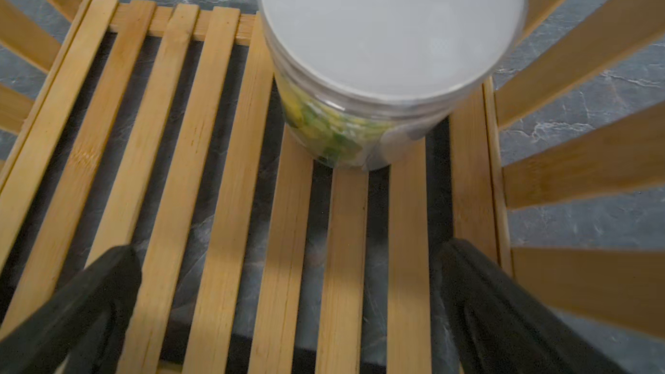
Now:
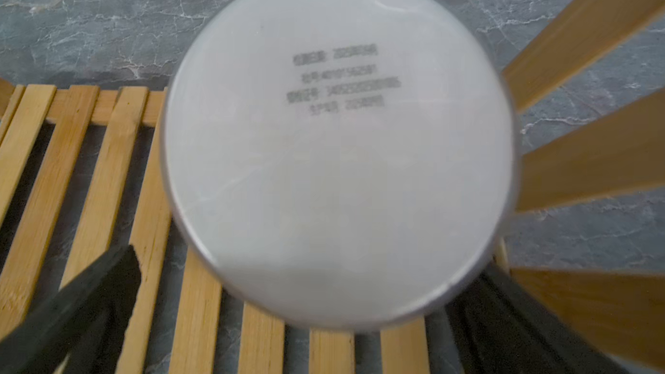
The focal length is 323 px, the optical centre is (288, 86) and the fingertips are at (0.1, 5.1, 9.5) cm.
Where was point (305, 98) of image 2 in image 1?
out of view
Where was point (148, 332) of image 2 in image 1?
[195, 198]
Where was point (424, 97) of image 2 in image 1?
out of view
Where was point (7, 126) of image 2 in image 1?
[77, 28]
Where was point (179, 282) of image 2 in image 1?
[221, 165]
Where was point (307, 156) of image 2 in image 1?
[367, 4]
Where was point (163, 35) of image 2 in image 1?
out of view
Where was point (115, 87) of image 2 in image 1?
[170, 4]
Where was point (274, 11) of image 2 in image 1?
out of view
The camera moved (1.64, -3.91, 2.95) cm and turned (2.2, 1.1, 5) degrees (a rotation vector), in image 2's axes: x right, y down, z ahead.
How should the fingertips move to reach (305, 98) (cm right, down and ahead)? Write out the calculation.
In image 1: out of view, so can't triangulate
Estimated depth ≈ 8.2 cm
Right of the camera = (x - centre x) * depth / focal length = (305 - 288) * 8.2 / 323 = 0.4 cm
Down from the camera = (y - centre y) * depth / focal length = (98 - 86) * 8.2 / 323 = 0.3 cm
From the fingertips = (right, down, depth) - fingertips = (0.4, 0.3, 8.2) - (0.1, 5.1, 9.5) = (0.3, -4.8, -1.3) cm
If I closed now, would that point be between the fingertips? no
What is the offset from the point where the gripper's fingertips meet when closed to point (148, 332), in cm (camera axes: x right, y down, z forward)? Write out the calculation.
In image 1: (195, 198)
Lens distortion: small
With the camera's turn undone = (195, 198) rotated by (-2.2, -1.1, -5) degrees = (198, 221)
Shift in y = 221 - 332 = -111 px
Pixels from centre = 221 - 86 = 135 px
Depth = (focal length * move down - pixels from centre * move ahead) / shift = (323 * (-3.91) - 135 * 2.95) / (-111) = (-1262.93 - 398.25) / (-111) = -1661.18 / (-111) = 15.0 cm
Right of the camera ≈ -6.5 cm
Down from the camera ≈ 10.7 cm
From the fingertips = (right, down, depth) - fingertips = (-6.5, 10.7, 15.0) - (0.1, 5.1, 9.5) = (-6.6, 5.6, 5.5) cm
If I closed now, would that point be between the fingertips? no
